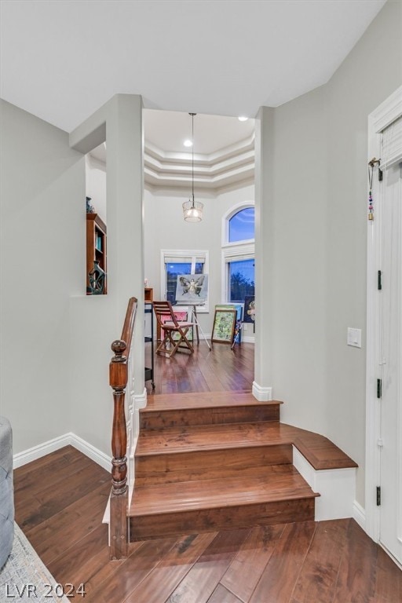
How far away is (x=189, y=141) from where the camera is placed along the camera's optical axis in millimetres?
4469

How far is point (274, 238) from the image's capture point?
239 centimetres

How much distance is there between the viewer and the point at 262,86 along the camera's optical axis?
7.23 feet

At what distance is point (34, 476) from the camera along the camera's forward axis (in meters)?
2.23

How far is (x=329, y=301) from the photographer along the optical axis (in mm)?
2066

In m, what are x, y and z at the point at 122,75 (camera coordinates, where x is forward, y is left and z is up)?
(2.10, 0.62, 1.78)

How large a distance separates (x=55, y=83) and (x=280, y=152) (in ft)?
6.40

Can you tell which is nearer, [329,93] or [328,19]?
[328,19]

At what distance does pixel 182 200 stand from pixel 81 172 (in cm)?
301

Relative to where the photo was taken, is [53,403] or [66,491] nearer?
[66,491]

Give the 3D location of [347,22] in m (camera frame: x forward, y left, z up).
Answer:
(1.66, -0.91, 1.74)

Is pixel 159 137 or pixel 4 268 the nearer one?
pixel 4 268

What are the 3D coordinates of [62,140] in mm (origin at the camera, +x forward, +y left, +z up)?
(2711, 1410, 1634)

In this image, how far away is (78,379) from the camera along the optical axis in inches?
105

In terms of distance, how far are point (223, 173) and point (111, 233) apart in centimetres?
366

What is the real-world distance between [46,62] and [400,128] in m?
2.43

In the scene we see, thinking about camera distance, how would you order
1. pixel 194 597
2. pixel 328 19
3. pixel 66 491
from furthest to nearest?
pixel 66 491, pixel 328 19, pixel 194 597

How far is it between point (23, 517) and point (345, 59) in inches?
153

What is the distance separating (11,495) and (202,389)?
62.9 inches

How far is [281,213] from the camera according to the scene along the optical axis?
235 centimetres

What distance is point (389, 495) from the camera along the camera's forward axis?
1.53 m

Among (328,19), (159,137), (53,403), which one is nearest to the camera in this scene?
(328,19)

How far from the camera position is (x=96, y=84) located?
2178 millimetres
